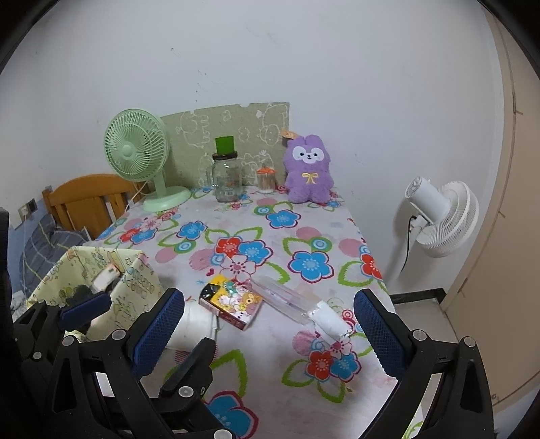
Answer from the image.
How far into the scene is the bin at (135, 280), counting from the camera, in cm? 21.9 cm.
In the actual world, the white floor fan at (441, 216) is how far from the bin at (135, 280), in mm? 786 mm.
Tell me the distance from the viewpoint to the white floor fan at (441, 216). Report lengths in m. 0.496 m.
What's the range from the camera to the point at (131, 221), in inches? 21.0 in.
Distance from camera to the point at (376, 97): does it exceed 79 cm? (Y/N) N.
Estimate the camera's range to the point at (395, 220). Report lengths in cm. 74.0 cm.
